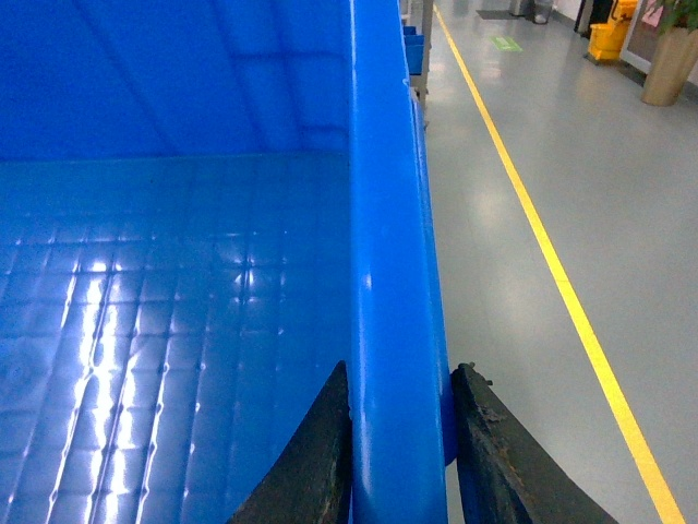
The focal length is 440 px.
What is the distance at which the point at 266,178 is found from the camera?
289 mm

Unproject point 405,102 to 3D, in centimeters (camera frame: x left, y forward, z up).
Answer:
(-1.2, 10.7, 4.1)

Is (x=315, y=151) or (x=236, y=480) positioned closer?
(x=236, y=480)

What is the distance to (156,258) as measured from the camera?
27.0 centimetres

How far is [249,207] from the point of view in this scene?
0.281 m

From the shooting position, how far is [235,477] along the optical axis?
21.4 centimetres

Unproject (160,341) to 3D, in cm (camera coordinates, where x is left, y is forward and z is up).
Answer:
(11.0, 24.7, -4.0)

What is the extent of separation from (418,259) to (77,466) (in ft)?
0.742

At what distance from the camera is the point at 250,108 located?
0.261 meters

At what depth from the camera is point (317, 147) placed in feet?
0.950

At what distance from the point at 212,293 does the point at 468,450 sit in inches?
8.28

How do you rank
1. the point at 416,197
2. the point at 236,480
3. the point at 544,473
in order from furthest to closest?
the point at 236,480 → the point at 416,197 → the point at 544,473

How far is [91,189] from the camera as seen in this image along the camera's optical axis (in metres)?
0.296

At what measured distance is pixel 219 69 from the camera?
232 mm

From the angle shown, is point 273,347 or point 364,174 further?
point 273,347

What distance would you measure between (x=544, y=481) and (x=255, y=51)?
225 mm

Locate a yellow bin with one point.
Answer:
(611,33)

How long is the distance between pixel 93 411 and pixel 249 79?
0.197 m
